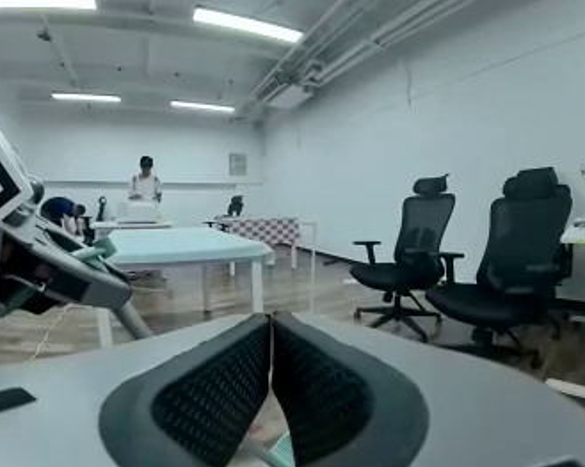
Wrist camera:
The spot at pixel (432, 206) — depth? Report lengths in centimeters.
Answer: 194 cm
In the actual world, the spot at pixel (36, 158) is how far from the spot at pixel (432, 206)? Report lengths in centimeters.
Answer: 667 cm
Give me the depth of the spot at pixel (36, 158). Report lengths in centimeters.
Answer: 396 cm
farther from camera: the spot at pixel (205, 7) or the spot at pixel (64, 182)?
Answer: the spot at pixel (64, 182)
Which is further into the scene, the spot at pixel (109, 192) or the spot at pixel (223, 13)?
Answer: the spot at pixel (109, 192)
